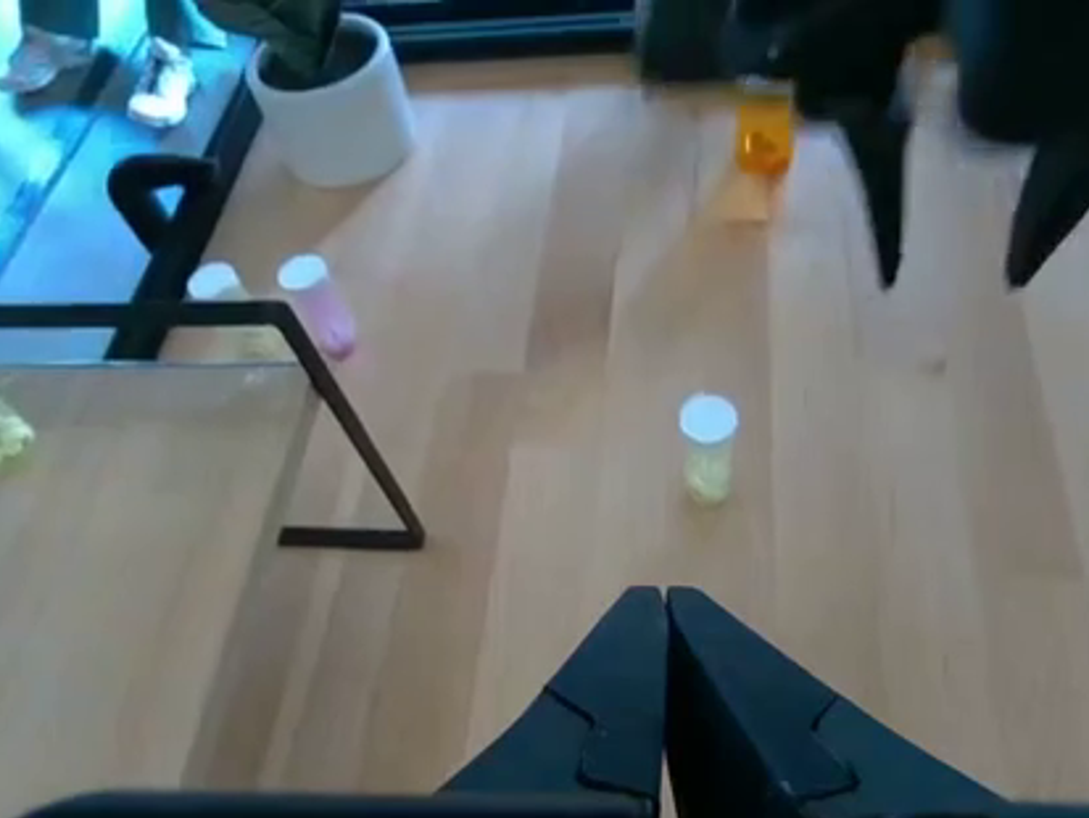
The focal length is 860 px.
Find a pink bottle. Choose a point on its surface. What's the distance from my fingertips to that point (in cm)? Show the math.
Where the fingertips would meet: pixel (664, 632), depth ≈ 11.0 cm
Pink bottle: pixel (304, 275), depth ≈ 47.6 cm
Forward = object depth - fingertip depth = 47.6 - 11.0 = 36.6 cm
Right of the fingertips ≈ -16.7 cm
Down from the fingertips ≈ -13.5 cm
Total distance = √(forward² + right² + down²) = √(36.6² + (-16.7)² + (-13.5)²) = 42.4 cm
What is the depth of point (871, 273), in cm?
51.1
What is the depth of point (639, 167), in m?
0.587
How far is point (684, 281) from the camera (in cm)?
52.4
